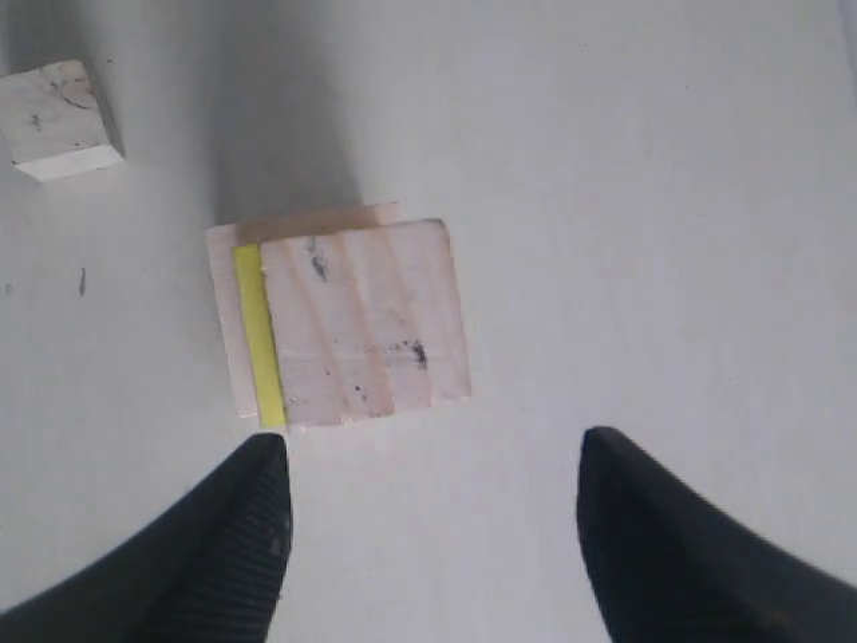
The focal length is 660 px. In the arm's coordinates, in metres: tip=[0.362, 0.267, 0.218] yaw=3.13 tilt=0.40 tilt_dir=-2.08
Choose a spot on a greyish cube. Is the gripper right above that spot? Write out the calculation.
Greyish cube: pixel (364, 322)
Where the gripper would land: (385, 418)
Error right in the picture ~ -0.006 m
Error up in the picture ~ 0.026 m
Picture right, in the arm's axes = (cos(yaw), sin(yaw)) = (cos(3.13), sin(3.13)) = (-1.000, 0.012)
Picture up, in the arm's axes = (-sin(yaw), cos(yaw)) = (-0.012, -1.000)
Move = error right * picture right + error up * picture up = -0.006 * (-1.000, 0.012) + 0.026 * (-0.012, -1.000) = (0.006, -0.026) m
New position = tip + move = (0.362, 0.267) + (0.006, -0.026) = (0.368, 0.241) m
Distance to move = sqrt(0.006**2 + (-0.026)**2) = 0.027 m
Lined up (within 0.02 m)? 0.027 >= 0.02, so no
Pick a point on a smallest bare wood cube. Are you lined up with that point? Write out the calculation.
Smallest bare wood cube: pixel (55, 118)
Where the gripper would land: (385, 418)
Error right in the picture ~ -0.130 m
Error up in the picture ~ 0.109 m
Picture right, in the arm's axes = (cos(yaw), sin(yaw)) = (cos(3.13), sin(3.13)) = (-1.000, 0.012)
Picture up, in the arm's axes = (-sin(yaw), cos(yaw)) = (-0.012, -1.000)
Move = error right * picture right + error up * picture up = -0.130 * (-1.000, 0.012) + 0.109 * (-0.012, -1.000) = (0.129, -0.111) m
New position = tip + move = (0.362, 0.267) + (0.129, -0.111) = (0.491, 0.156) m
Distance to move = sqrt(0.129**2 + (-0.111)**2) = 0.170 m
Lined up (within 0.02 m)? 0.170 >= 0.02, so no
